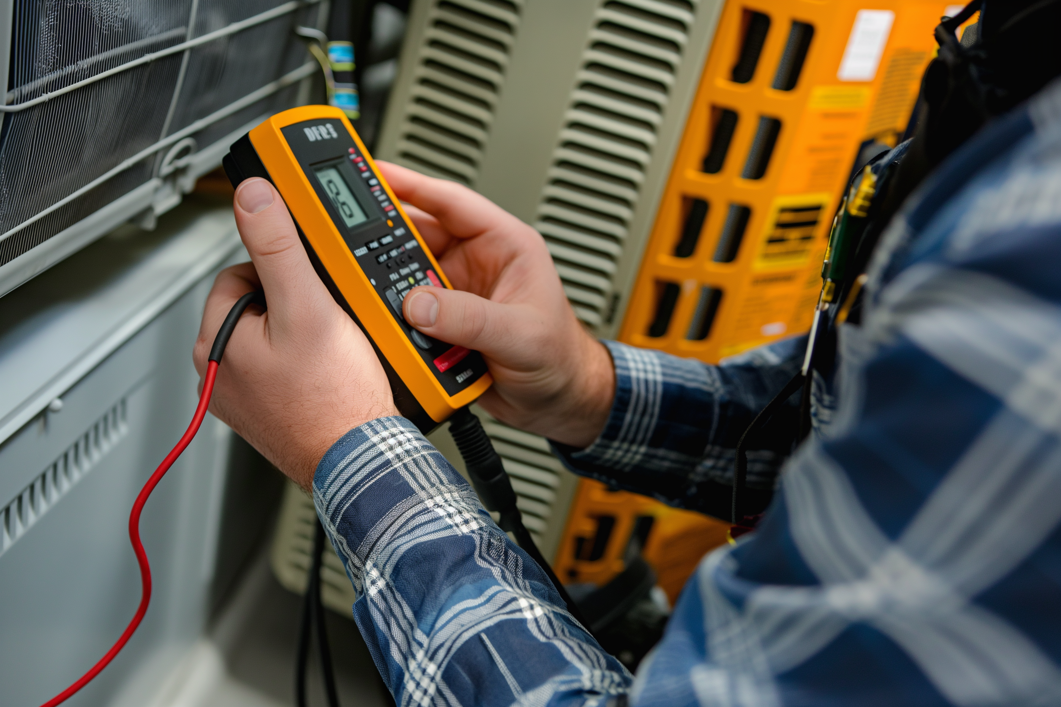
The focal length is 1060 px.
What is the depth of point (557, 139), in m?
0.664
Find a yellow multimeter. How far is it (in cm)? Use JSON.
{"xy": [363, 252], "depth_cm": 51.5}
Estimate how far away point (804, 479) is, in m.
0.340
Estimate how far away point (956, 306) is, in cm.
30.8
